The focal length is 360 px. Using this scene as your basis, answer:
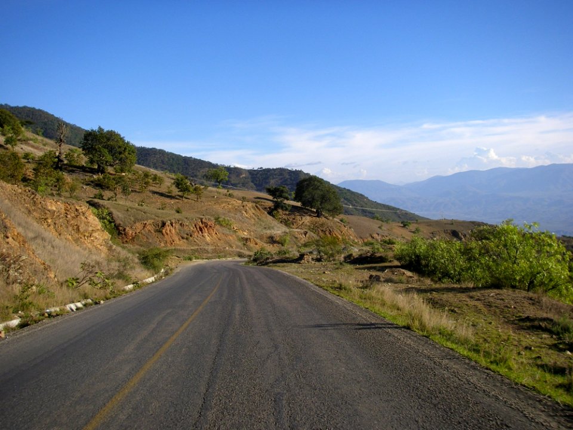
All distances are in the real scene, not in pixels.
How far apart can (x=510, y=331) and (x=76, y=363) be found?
35.1 ft

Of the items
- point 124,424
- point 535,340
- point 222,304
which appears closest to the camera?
point 124,424

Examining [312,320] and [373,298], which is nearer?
[312,320]

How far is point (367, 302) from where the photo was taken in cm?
1314

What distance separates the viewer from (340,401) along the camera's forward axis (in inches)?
184

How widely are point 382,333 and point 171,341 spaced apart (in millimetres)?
4771

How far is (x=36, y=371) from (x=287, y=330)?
488 cm

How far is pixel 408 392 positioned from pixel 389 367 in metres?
1.00

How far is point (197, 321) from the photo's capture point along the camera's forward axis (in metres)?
9.48

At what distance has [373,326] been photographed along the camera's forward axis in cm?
904

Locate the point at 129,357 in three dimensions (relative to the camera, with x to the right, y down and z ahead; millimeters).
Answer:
(-2829, 2570, 6449)

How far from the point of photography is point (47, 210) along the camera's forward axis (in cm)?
2405

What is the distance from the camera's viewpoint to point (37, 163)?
57125 millimetres

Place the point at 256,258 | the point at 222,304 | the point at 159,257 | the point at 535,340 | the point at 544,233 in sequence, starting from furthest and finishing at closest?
the point at 256,258, the point at 159,257, the point at 544,233, the point at 222,304, the point at 535,340

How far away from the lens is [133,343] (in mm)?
7352

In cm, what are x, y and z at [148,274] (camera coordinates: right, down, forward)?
(-950, 410, 2467)

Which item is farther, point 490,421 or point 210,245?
point 210,245

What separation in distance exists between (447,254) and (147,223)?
44.4m

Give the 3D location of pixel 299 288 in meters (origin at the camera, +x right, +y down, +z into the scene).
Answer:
(0.64, 3.49, 16.92)

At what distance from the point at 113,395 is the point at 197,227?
187 feet

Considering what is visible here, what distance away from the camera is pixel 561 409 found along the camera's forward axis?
478 cm

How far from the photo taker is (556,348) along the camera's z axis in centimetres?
845

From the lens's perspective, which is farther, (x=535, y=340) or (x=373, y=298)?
(x=373, y=298)
